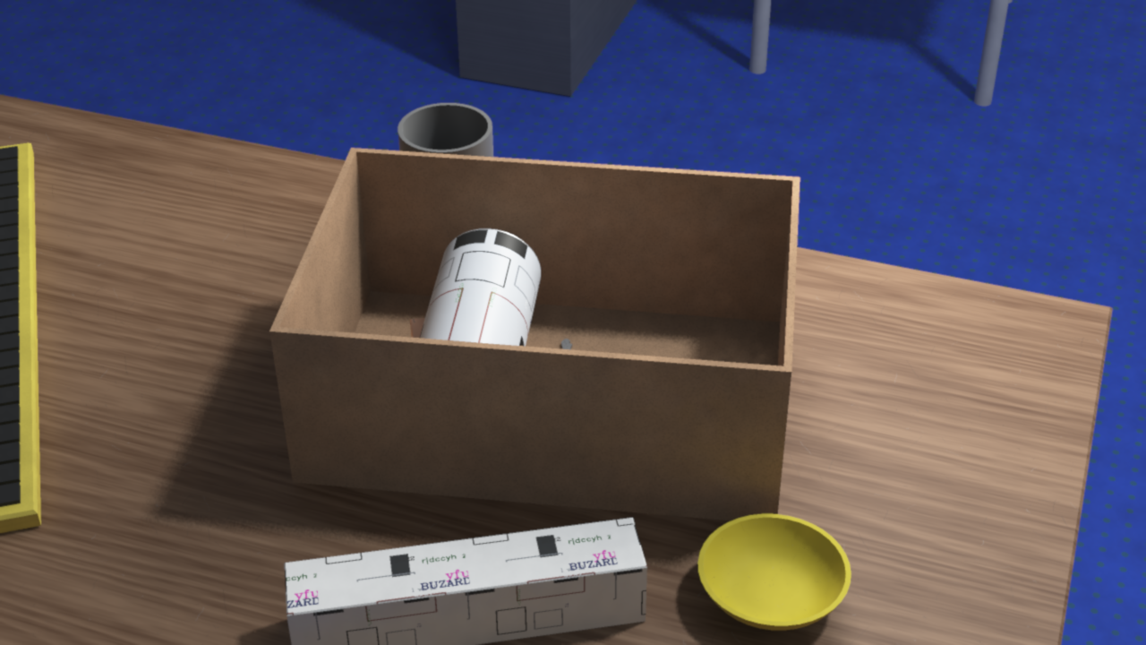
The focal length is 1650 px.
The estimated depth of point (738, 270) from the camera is 112.3 cm.
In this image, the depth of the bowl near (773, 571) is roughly 95.8 cm.
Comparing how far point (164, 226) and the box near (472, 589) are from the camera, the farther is point (164, 226).
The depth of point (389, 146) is 263.5 cm.
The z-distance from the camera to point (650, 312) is 115.4 cm.
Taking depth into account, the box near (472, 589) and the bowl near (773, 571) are 18.3 cm apart.
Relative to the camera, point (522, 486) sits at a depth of 100.2 cm.
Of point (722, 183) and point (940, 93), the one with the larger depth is point (940, 93).
